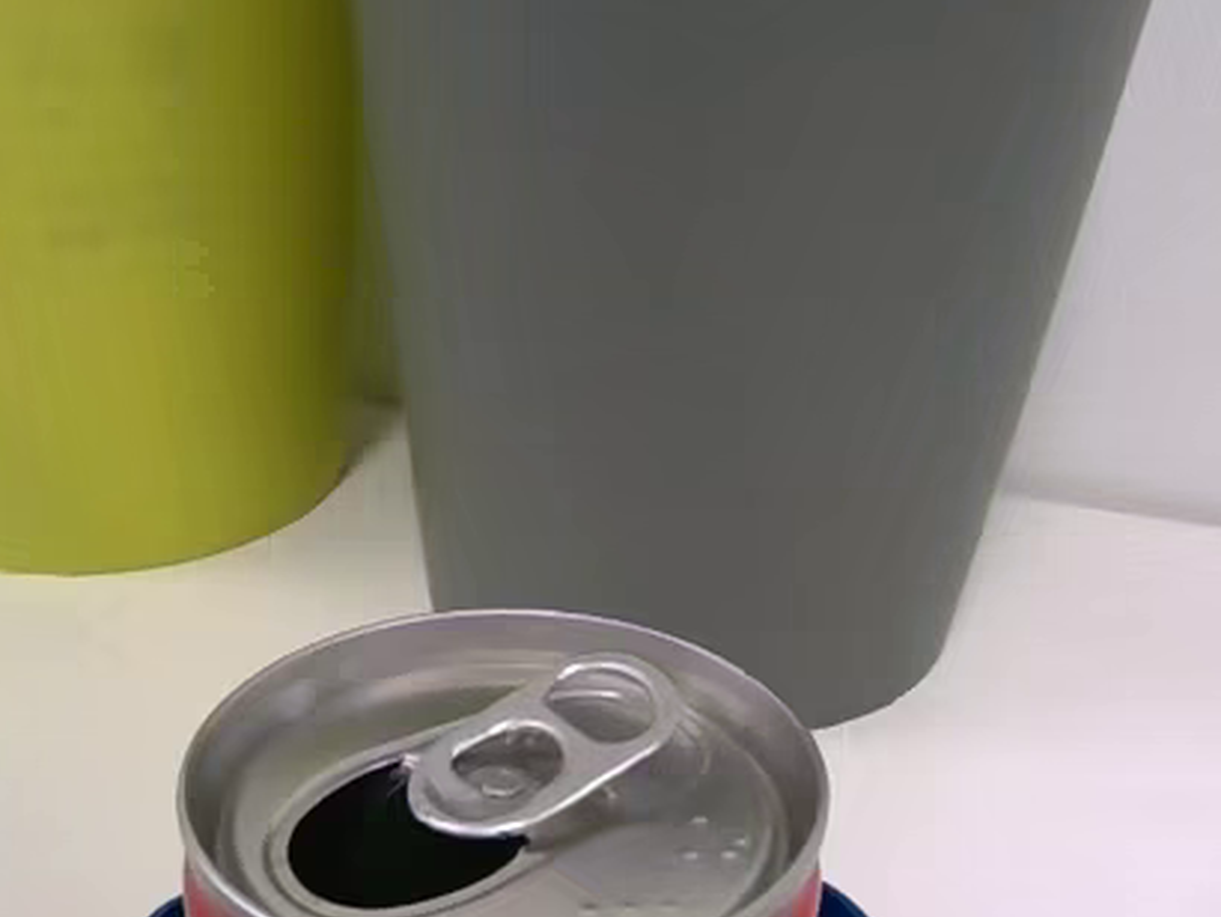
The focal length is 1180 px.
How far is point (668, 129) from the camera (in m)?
0.22
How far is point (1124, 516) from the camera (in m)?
0.41
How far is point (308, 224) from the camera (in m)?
0.36
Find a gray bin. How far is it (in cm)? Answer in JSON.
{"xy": [743, 108], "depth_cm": 21.6}
